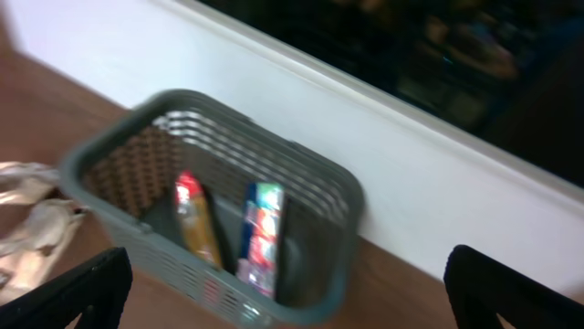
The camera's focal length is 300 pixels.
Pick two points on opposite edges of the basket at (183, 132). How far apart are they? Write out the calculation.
True span ≈ 42.1 cm
Opposite edges: (90, 141), (346, 276)
Span in pixels = √((346 - 90)² + (276 - 141)²) = 289 px
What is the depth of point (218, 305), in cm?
51.5
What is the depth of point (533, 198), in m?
0.575
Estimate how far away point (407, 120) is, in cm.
57.7
